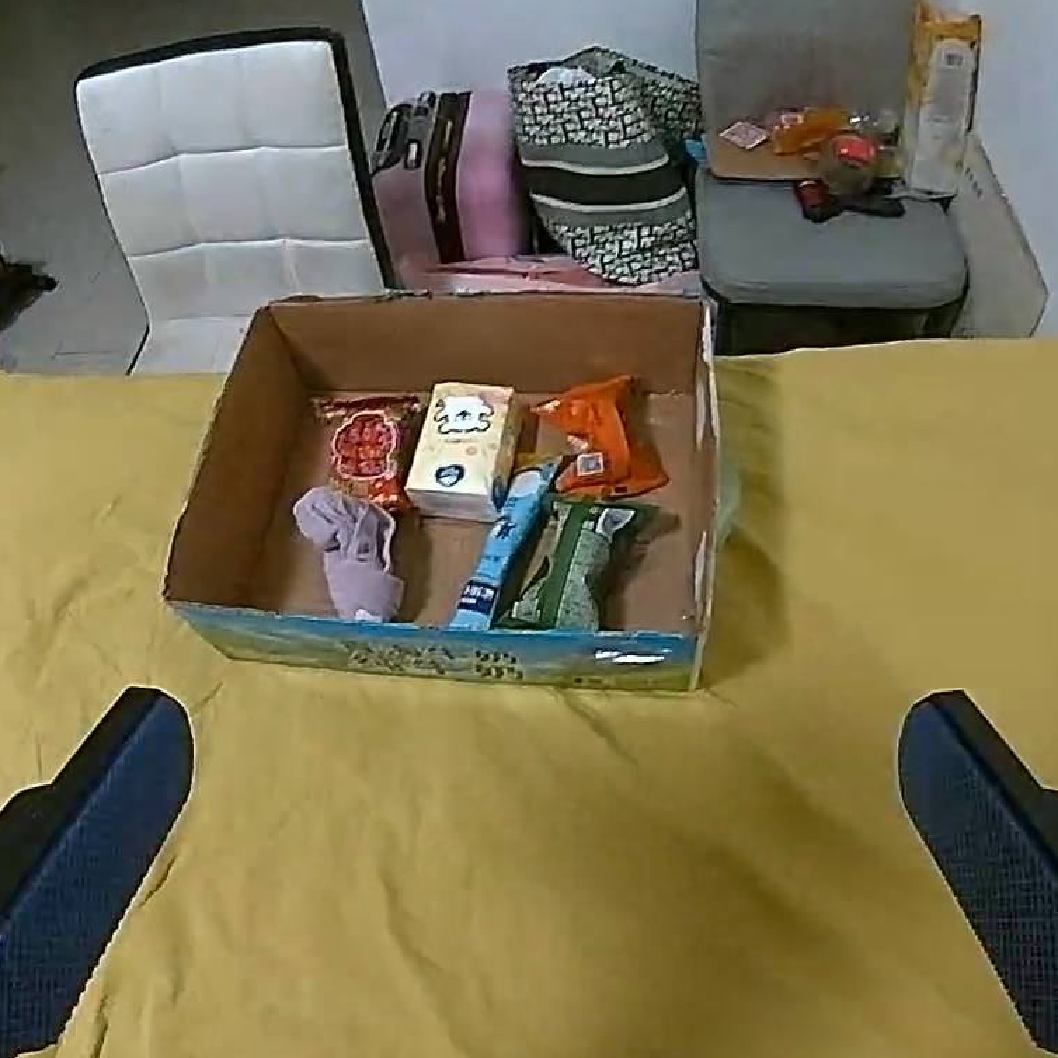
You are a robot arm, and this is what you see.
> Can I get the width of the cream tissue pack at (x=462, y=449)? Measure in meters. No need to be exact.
~0.07 m
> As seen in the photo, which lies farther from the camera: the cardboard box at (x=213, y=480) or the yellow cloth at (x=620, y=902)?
The cardboard box
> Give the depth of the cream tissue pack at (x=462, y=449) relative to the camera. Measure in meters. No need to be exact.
~0.63 m
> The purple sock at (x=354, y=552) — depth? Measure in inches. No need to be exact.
~23 in
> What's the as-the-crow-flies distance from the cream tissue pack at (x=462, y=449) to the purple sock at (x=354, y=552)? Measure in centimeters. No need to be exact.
~11 cm
